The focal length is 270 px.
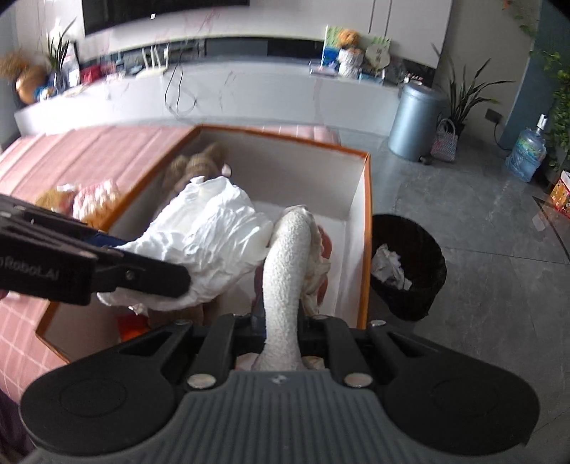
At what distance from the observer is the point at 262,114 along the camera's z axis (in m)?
1.396

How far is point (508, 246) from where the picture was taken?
35.90 inches

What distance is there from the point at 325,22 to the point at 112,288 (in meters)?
1.644

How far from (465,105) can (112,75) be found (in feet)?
7.705

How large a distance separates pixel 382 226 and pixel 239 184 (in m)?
0.431

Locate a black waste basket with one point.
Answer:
[413, 246]

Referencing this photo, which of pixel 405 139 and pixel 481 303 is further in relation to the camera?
pixel 405 139

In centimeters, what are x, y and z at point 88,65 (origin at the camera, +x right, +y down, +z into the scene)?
(-147.6, -133.6, 128.8)

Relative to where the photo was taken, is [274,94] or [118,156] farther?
[274,94]

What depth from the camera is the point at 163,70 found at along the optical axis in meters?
1.244

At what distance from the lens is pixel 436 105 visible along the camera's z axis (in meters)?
1.002

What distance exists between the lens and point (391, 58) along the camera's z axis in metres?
1.195

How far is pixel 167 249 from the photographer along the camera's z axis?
0.489 ft

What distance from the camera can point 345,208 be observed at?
1.103 feet

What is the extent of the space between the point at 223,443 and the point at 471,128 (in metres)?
2.144

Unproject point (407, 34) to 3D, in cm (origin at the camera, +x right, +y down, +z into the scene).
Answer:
(72.9, -119.9, 107.1)

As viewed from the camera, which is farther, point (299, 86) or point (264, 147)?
point (299, 86)

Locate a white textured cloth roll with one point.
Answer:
[285,271]

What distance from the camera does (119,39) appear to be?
117.0 centimetres
